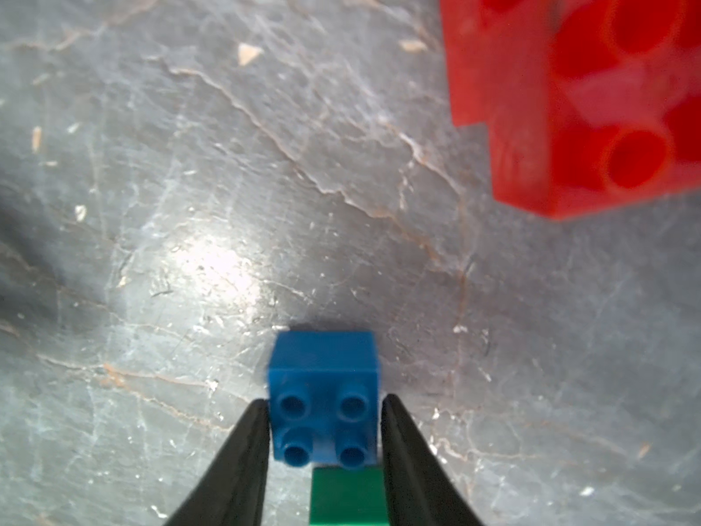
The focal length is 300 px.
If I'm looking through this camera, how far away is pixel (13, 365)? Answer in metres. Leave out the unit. 0.098
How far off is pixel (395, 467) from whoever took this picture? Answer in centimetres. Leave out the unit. 8.3
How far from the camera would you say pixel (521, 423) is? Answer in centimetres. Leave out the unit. 11.5
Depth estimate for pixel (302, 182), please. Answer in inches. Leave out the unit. 3.3
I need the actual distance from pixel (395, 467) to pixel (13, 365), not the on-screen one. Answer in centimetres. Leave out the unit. 13.7
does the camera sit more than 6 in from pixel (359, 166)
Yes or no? No
